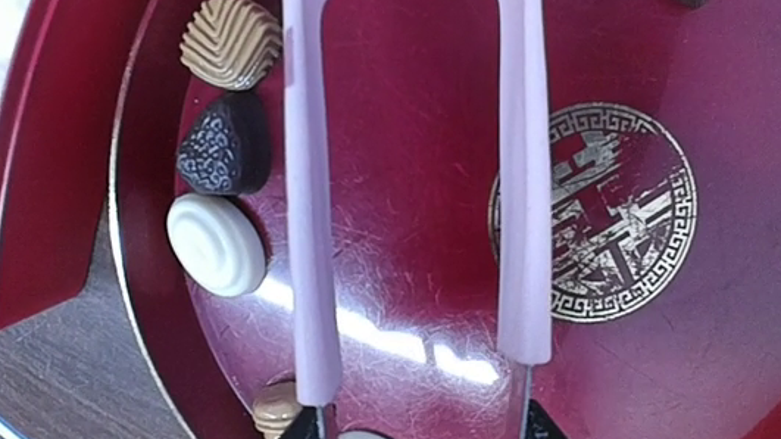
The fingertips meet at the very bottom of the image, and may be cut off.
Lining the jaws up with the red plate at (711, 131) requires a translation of 97 millimetres to the right and 36 millimetres up.
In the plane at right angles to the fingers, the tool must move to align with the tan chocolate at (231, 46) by 55 millimetres to the left and 62 millimetres up.
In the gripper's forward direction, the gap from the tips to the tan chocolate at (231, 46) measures 75 millimetres.
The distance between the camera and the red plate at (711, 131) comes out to 145 millimetres.
